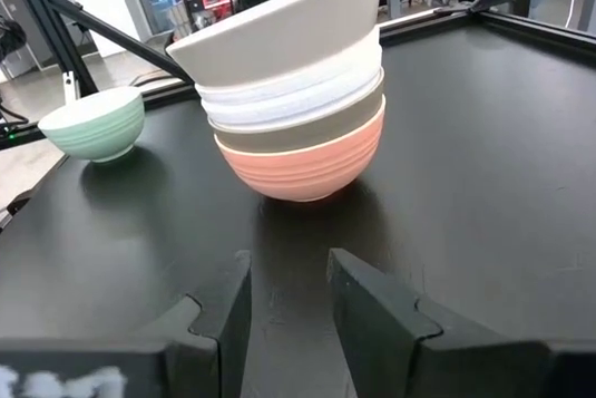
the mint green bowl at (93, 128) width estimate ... 125 mm
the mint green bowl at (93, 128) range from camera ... 469 mm
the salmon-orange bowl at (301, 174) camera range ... 272 mm
